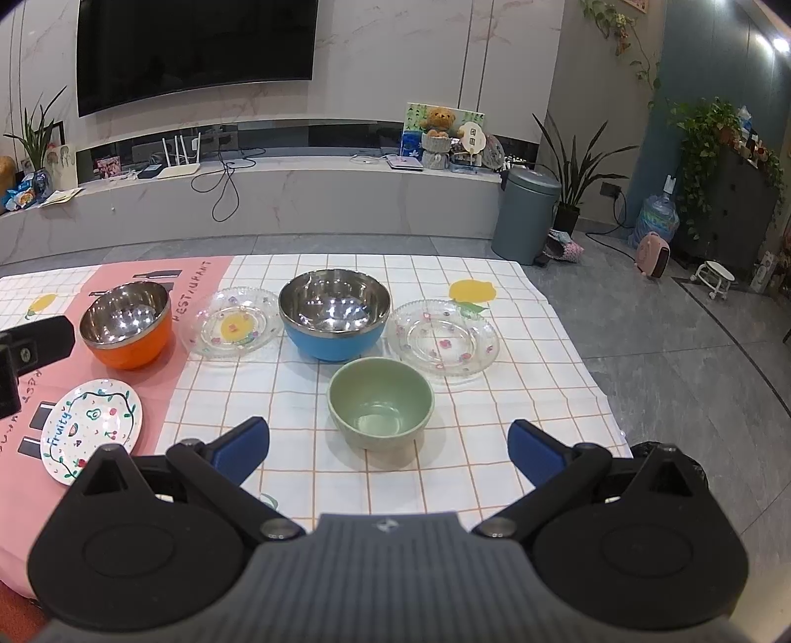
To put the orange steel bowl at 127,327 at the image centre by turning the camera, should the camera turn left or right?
Left

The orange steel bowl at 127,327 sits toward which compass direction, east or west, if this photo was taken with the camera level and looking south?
East

